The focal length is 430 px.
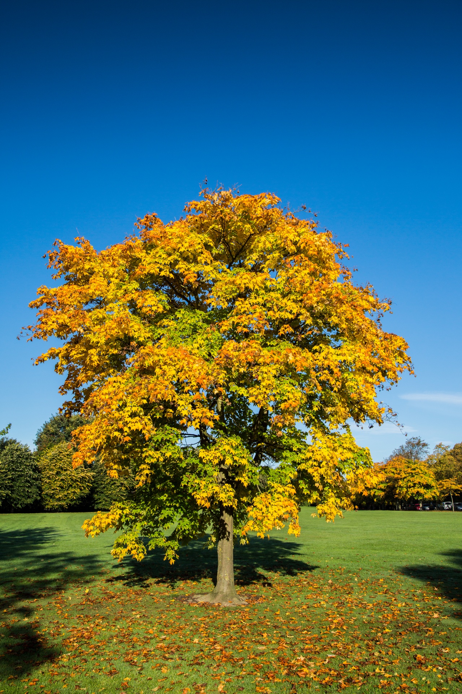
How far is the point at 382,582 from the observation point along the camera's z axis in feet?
49.9

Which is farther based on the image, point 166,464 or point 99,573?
point 99,573

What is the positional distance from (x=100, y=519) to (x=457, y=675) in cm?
798

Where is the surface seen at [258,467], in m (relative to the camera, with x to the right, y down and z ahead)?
(0.75, 3.31, 11.98)

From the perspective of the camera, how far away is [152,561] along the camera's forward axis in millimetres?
21219

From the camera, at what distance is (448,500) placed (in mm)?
68125

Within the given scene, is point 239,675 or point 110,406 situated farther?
point 110,406

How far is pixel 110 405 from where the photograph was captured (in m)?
9.99

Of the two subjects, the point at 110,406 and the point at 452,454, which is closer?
the point at 110,406

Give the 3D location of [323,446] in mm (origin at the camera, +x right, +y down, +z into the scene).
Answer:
(2328, 2501, 10961)

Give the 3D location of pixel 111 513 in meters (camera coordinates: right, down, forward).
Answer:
(-3.10, 4.31, 11.27)

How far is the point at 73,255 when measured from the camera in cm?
1283

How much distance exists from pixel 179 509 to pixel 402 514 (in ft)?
153

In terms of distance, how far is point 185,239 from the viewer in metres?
12.1

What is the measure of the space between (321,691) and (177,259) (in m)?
9.94

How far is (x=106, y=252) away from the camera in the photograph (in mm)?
13438

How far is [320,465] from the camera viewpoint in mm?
11383

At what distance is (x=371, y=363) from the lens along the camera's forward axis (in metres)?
11.3

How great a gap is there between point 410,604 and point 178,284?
1141 cm

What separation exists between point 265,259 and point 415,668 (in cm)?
1037

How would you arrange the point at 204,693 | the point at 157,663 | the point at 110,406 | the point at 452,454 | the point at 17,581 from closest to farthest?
the point at 204,693
the point at 157,663
the point at 110,406
the point at 17,581
the point at 452,454

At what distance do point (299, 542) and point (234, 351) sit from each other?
22912 millimetres

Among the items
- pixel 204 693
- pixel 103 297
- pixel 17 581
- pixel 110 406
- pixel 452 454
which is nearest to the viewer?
pixel 204 693
